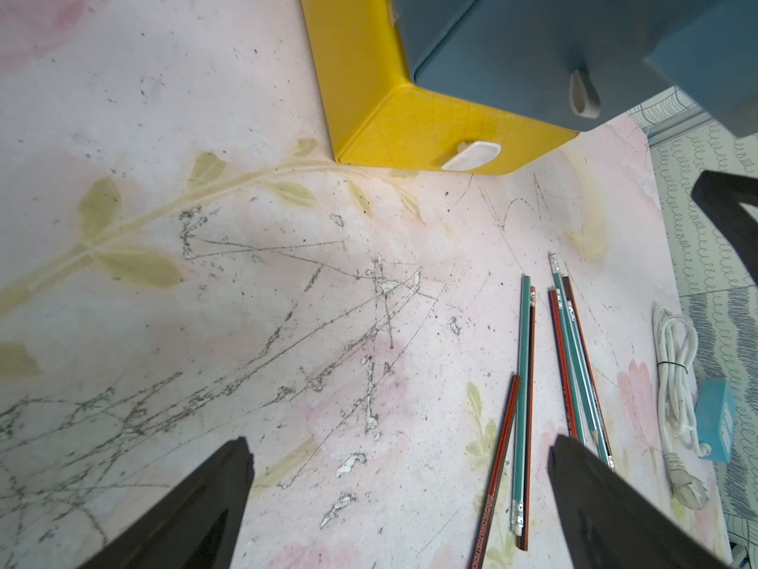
the lowest drawer seen at 396,123 ahead of fingertips along the gripper's pointing direction (cm): 13
the lowest drawer seen at 396,123 vertical alignment error from the gripper axis, hand camera (cm): 8 up
